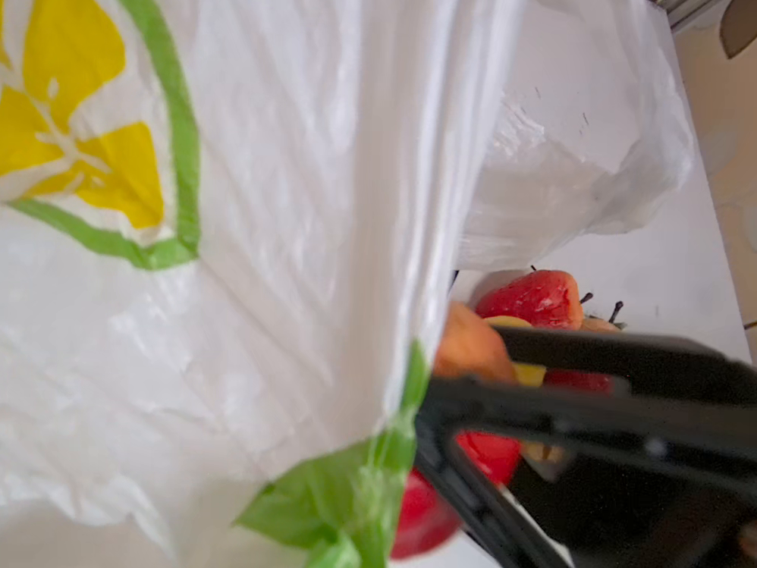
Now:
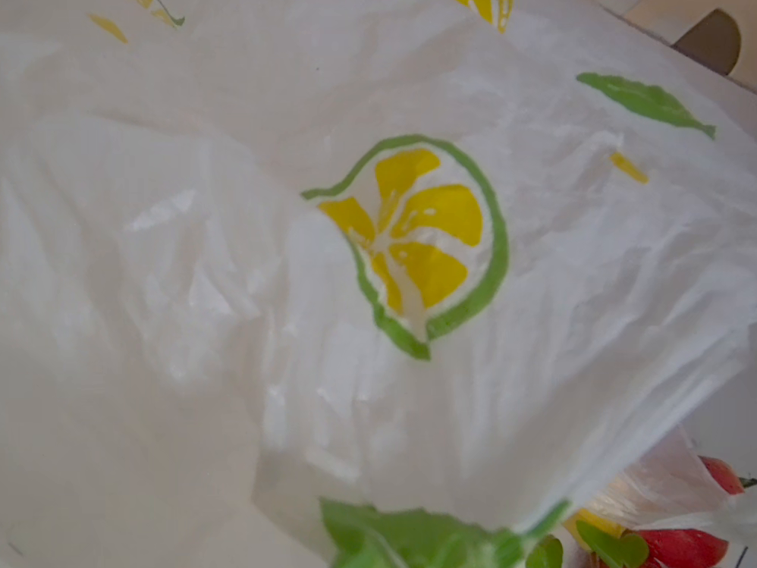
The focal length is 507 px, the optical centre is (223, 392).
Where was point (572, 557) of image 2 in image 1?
hidden
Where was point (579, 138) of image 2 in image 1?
out of view
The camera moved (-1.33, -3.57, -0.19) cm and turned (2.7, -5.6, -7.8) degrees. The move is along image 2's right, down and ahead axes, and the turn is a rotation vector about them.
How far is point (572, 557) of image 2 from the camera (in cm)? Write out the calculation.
In image 1: hidden, so can't triangulate
Depth by eye ≈ 33.9 cm
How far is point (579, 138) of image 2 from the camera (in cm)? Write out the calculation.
In image 1: out of view, so can't triangulate
Depth by eye ≈ 12.2 cm
